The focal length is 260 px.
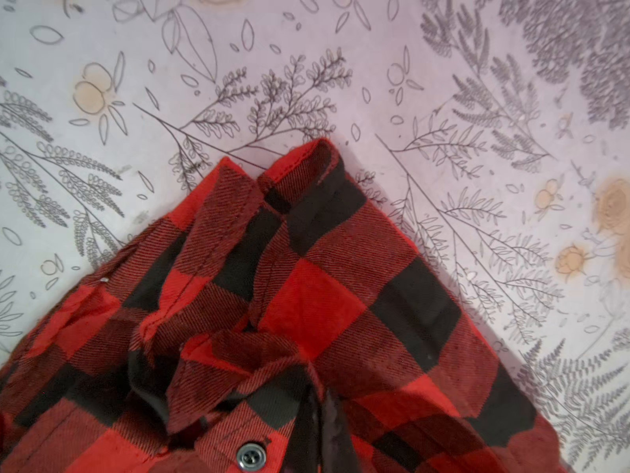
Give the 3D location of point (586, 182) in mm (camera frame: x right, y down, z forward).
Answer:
(152, -28, 144)

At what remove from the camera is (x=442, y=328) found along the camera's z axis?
0.127m

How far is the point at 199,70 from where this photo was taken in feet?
0.353

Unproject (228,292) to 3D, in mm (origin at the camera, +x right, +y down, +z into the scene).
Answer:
(-37, 23, 114)

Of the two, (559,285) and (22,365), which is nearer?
(22,365)

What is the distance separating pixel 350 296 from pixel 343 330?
1.6 centimetres

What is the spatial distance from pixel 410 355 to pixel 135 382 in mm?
117

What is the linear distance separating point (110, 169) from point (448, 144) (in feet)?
0.490

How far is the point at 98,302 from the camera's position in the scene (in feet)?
0.374

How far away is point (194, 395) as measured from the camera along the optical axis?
4.01 inches

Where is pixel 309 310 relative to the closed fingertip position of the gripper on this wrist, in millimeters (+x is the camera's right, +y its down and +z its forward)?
(-4, -23, 26)

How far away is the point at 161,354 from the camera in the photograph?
0.114 meters

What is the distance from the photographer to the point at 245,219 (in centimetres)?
11.1

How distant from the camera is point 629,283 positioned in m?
0.164

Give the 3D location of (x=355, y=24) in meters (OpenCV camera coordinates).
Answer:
(0.017, -0.082, 0.112)

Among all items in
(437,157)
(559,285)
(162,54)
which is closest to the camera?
(162,54)

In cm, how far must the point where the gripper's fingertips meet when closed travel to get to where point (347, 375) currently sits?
3.5

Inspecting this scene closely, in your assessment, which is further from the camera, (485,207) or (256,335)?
(485,207)

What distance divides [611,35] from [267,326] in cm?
21.2

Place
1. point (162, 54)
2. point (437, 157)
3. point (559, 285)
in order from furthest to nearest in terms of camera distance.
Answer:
point (559, 285) > point (437, 157) > point (162, 54)

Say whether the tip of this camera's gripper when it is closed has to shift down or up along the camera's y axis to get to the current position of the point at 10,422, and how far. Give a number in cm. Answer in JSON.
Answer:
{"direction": "down", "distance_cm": 2.2}

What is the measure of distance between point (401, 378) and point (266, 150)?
0.114 m

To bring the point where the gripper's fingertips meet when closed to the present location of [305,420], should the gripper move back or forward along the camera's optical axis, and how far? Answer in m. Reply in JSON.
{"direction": "back", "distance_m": 0.019}

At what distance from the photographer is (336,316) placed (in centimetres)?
11.8

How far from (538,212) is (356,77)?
4.74 inches

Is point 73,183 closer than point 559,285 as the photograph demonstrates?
Yes

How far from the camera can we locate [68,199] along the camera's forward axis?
0.109 metres
